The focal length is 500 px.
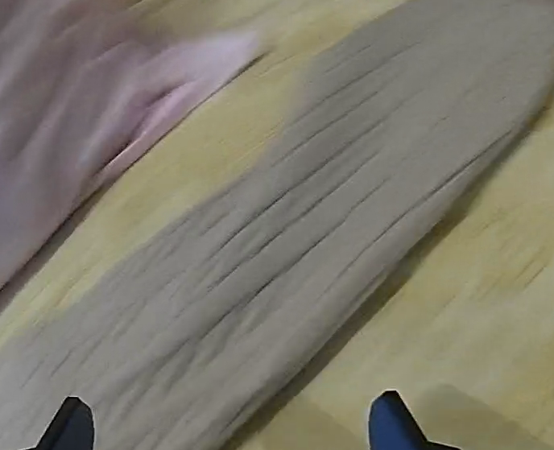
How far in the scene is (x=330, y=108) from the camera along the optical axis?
0.213 m

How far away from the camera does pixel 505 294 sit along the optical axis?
0.440 feet

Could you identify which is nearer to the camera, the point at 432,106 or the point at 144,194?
the point at 432,106

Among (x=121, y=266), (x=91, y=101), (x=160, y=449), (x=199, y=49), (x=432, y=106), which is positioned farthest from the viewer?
(x=199, y=49)

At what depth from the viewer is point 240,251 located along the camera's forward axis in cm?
19.3

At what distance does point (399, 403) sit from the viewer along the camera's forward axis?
103mm

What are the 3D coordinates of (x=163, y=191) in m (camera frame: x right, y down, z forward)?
(-0.055, -0.017, 0.239)

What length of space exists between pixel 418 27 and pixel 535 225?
119 mm

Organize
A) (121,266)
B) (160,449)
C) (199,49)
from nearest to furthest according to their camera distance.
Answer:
(160,449) < (121,266) < (199,49)

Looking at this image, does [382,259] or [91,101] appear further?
[91,101]

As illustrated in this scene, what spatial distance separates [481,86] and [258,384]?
0.140 meters

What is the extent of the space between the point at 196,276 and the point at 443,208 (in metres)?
0.099

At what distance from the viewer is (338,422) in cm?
13.7

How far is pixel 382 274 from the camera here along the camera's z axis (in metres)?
0.158

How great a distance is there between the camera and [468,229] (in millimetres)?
151

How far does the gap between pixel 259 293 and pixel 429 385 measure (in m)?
0.071

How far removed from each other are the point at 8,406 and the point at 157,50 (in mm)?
233

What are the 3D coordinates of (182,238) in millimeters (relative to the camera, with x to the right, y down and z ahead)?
(-41, 6, 213)

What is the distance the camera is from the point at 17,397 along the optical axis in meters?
0.211

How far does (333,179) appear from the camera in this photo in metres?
0.191

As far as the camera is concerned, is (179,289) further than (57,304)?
No

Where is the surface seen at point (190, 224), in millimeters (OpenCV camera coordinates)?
(-38, -1, 216)

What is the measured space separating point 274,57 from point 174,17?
12.3cm
